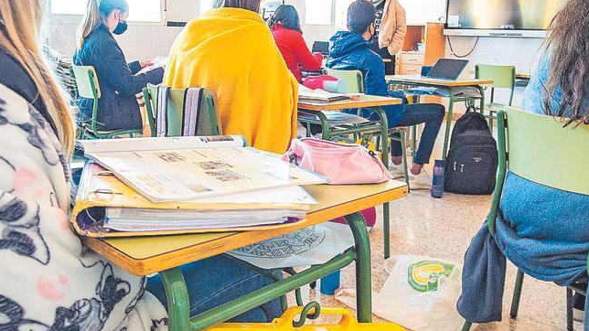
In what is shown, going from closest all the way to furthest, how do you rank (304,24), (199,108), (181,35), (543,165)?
(543,165), (199,108), (181,35), (304,24)

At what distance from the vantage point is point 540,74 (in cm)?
154

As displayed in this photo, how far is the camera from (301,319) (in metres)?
0.86

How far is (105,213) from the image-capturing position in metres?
0.72

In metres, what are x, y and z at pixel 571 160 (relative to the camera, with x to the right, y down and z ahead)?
(0.65, -0.01, 1.30)

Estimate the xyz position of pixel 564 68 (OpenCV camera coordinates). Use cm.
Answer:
(69, -25, 142)

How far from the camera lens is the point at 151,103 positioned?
7.87 ft

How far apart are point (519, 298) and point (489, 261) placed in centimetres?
43

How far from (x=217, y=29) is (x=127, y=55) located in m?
3.97

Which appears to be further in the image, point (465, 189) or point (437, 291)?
point (465, 189)

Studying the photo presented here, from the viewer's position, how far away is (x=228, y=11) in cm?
208

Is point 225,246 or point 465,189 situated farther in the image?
point 465,189

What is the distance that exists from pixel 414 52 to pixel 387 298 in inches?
214

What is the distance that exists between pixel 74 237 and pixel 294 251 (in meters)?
0.48

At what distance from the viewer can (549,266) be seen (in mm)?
1453

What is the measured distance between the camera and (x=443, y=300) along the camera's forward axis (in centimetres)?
192

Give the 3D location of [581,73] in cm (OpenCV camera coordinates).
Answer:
(70, -22, 136)

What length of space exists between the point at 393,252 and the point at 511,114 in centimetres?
118

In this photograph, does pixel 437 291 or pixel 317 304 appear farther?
pixel 437 291

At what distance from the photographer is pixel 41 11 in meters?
0.80

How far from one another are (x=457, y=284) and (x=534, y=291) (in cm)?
44

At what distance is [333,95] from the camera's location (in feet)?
8.98

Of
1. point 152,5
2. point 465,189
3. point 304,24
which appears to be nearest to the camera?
point 465,189
